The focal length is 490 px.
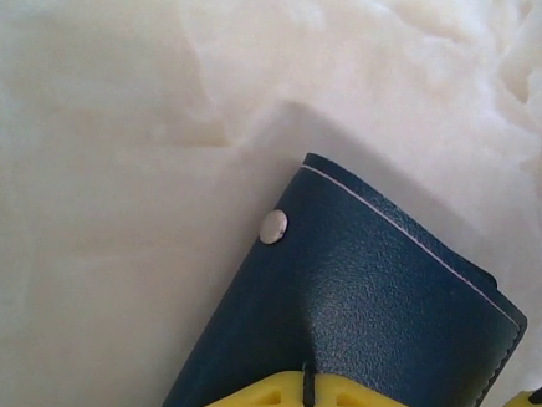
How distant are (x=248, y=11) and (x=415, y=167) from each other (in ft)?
0.172

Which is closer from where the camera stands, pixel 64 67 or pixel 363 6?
pixel 64 67

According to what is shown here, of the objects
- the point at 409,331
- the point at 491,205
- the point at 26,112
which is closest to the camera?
the point at 26,112

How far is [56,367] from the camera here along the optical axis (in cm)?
8.7

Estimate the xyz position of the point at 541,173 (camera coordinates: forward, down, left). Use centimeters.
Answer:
(13.6, -0.9, -7.8)

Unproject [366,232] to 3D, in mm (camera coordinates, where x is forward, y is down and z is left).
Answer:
(91, 5, -18)

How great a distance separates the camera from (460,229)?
0.126 metres

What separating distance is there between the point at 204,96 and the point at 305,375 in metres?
0.054

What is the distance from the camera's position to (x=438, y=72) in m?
0.113

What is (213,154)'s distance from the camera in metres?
0.093

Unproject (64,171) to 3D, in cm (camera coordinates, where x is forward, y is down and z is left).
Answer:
(8.2, -0.5, 3.4)

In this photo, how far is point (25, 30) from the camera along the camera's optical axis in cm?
7.7

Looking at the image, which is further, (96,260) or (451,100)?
(451,100)

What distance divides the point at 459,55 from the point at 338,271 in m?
0.063

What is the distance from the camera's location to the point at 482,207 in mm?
128

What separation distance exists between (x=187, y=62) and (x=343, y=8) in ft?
0.114

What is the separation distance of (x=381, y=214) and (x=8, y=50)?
67 millimetres

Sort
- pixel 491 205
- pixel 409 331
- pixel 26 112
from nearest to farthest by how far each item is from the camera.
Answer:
pixel 26 112 < pixel 409 331 < pixel 491 205

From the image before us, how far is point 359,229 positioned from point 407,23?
0.049m

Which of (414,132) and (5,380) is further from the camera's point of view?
(414,132)

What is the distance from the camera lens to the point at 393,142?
11.1cm

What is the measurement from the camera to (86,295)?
0.286 feet

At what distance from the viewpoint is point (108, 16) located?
0.081 m
